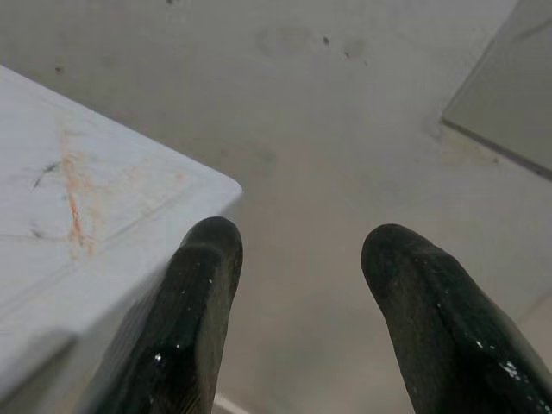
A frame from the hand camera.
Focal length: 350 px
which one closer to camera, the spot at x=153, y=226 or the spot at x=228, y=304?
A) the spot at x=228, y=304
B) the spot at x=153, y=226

A)

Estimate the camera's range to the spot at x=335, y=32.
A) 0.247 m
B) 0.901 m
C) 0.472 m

C)

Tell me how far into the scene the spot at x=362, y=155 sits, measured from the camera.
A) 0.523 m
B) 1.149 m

A)

